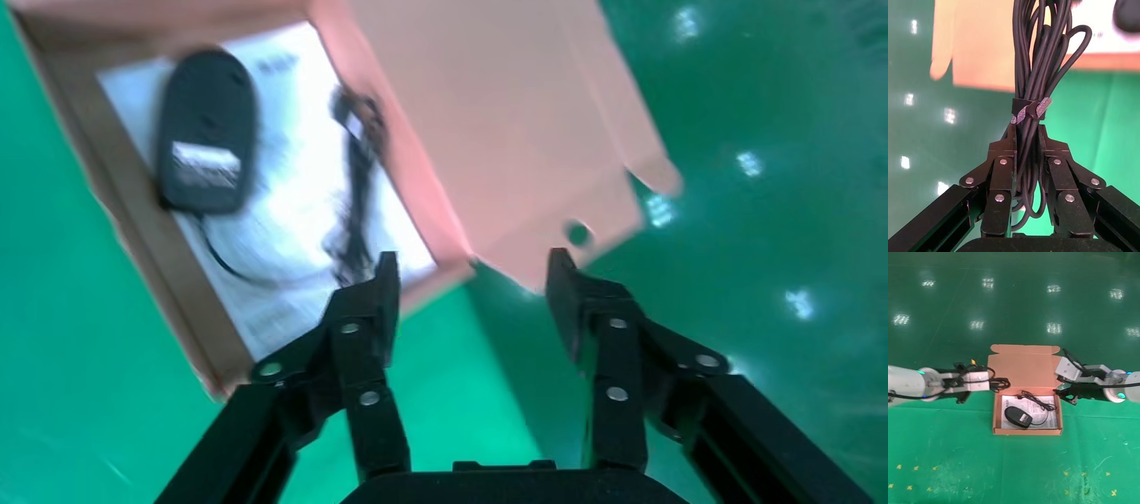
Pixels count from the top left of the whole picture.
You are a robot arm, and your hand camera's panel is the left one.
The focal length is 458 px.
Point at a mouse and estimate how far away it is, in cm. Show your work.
Location: (207, 125)
Endpoints: (199, 216), (216, 49)
Span in the image = sqrt((216 - 199)^2 + (216 - 49)^2) = 168 px
True span: about 11.8 cm
Depth = focal length * true span / span in the image = 458 * 11.8 / 168 = 32.2 cm
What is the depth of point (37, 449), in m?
0.247
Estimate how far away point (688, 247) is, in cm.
52.7
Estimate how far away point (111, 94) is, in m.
0.289
